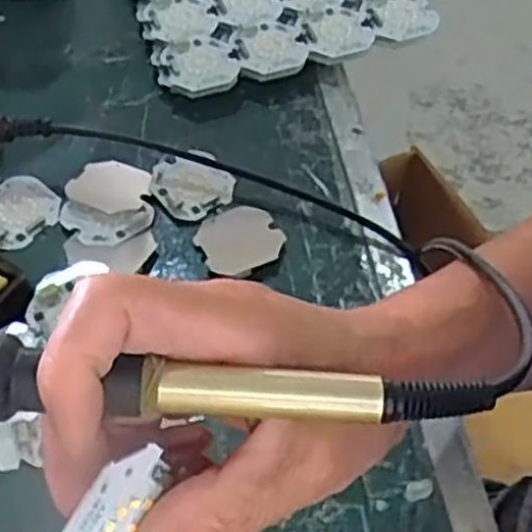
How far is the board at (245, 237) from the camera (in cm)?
44.9
